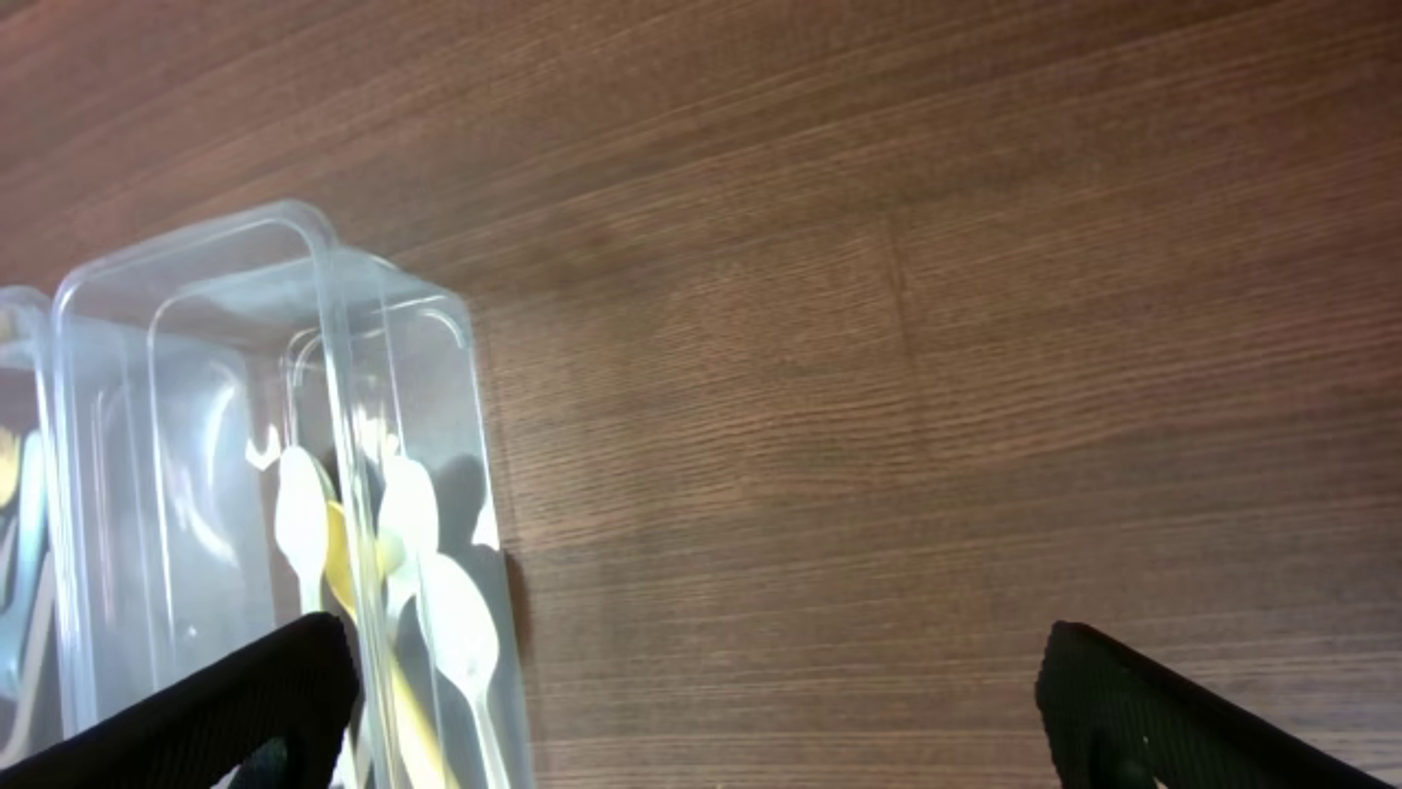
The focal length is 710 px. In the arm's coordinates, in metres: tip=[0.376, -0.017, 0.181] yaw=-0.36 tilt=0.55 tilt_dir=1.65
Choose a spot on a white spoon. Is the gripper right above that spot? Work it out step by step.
White spoon: pixel (461, 632)
Where the gripper would land: (818, 511)
Error right in the picture ≈ -0.152 m
Error up in the picture ≈ -0.057 m
Picture right, in the arm's axes = (cos(yaw), sin(yaw)) = (cos(-0.36), sin(-0.36)) = (0.936, -0.352)
Picture up, in the arm's axes = (-sin(yaw), cos(yaw)) = (0.352, 0.936)
Move = error right · picture right + error up · picture up = -0.152 · (0.936, -0.352) + (-0.057) · (0.352, 0.936) = (-0.162, 0.000) m
Target = tip + move = (0.376, -0.017) + (-0.162, 0.000) = (0.214, -0.017) m
Distance to move = √((-0.162)² + 0.000²) = 0.162 m
Lined up (within 0.02 m)? 0.162 ≥ 0.02, so no
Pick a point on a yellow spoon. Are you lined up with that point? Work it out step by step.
Yellow spoon: pixel (421, 735)
Where the gripper would land: (818, 511)
Error right in the picture ≈ -0.174 m
Error up in the picture ≈ -0.105 m
Picture right, in the arm's axes = (cos(yaw), sin(yaw)) = (cos(-0.36), sin(-0.36)) = (0.936, -0.352)
Picture up, in the arm's axes = (-sin(yaw), cos(yaw)) = (0.352, 0.936)
Move = error right · picture right + error up · picture up = -0.174 · (0.936, -0.352) + (-0.105) · (0.352, 0.936) = (-0.200, -0.037) m
Target = tip + move = (0.376, -0.017) + (-0.200, -0.037) = (0.176, -0.054) m
Distance to move = √((-0.200)² + (-0.037)²) = 0.203 m
Lined up (within 0.02 m)? 0.203 ≥ 0.02, so no
